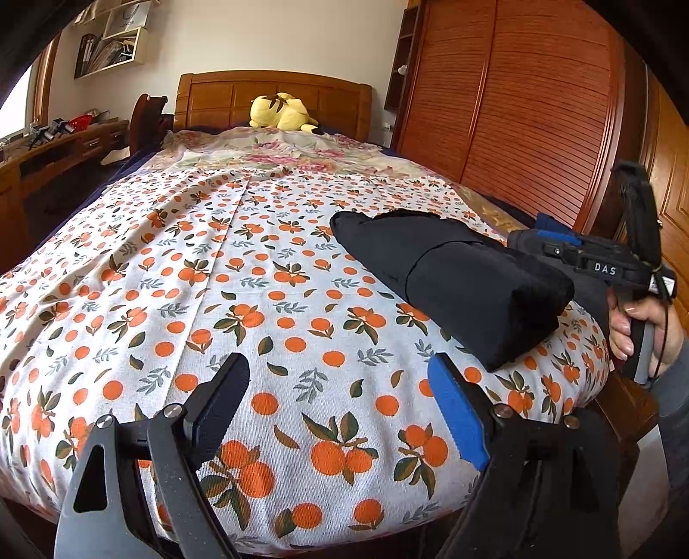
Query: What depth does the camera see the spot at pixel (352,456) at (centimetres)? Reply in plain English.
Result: Close to 15.7 centimetres.
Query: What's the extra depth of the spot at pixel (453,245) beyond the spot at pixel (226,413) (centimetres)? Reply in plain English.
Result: I'd say 18.2 centimetres.
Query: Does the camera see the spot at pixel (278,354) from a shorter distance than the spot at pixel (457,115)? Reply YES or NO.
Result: YES
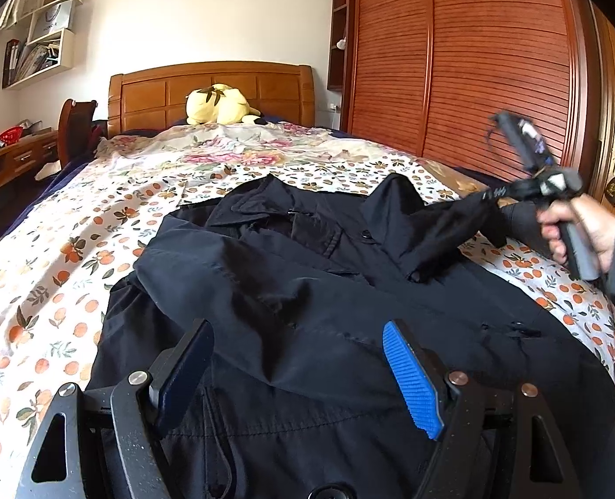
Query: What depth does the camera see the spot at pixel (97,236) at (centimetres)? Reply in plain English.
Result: Close to 33.6 centimetres.
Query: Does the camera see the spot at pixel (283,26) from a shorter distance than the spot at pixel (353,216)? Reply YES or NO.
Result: NO
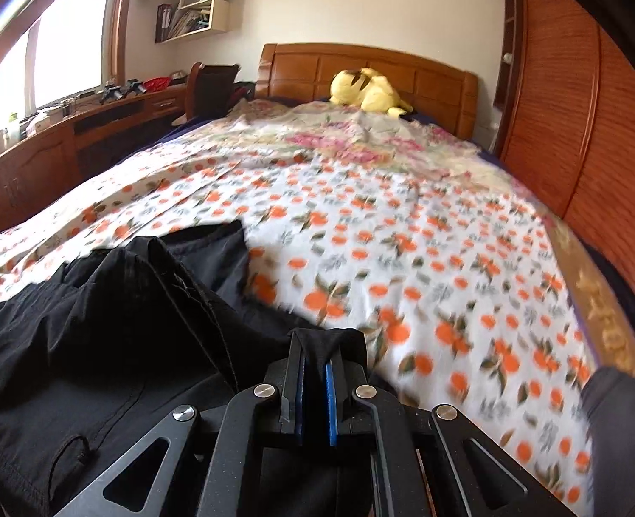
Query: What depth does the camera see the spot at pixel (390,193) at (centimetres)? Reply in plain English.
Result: Close to 54.3 centimetres.
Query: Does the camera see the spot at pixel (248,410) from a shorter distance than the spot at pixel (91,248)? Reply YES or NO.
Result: YES
